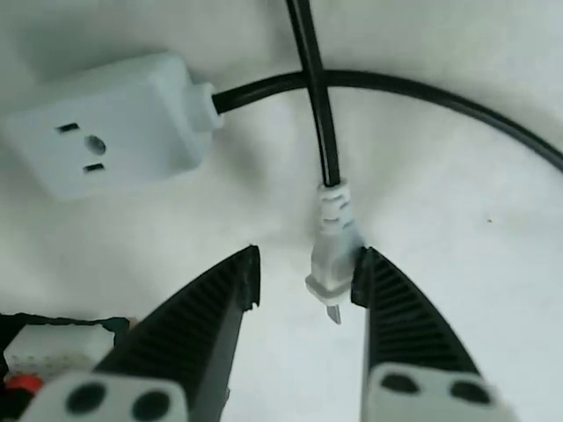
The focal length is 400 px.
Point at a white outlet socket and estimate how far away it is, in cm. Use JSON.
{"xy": [115, 123], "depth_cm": 10.3}
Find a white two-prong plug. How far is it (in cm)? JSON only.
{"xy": [332, 265], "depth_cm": 13.4}
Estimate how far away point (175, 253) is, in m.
0.159
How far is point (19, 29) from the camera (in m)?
0.108
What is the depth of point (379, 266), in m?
0.119
